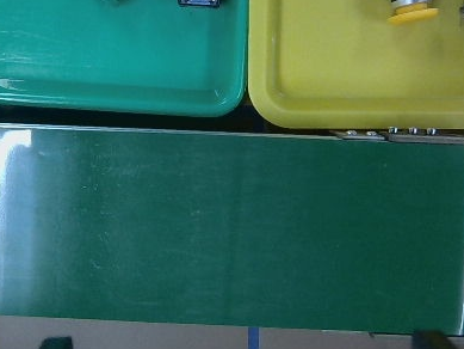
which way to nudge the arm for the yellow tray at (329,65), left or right right
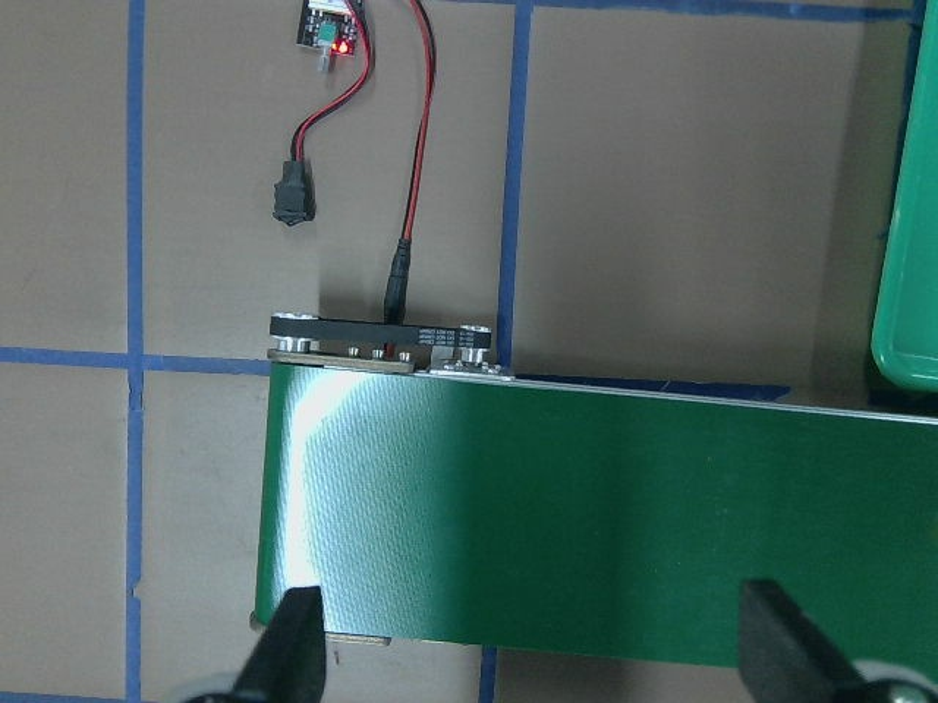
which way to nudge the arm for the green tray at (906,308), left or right right
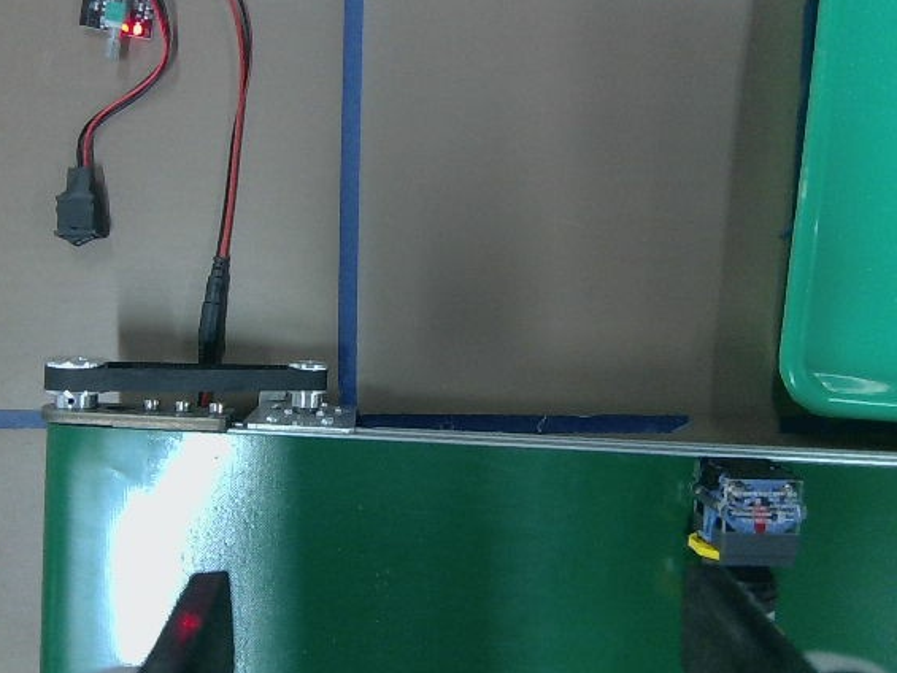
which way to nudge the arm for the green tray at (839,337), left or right right
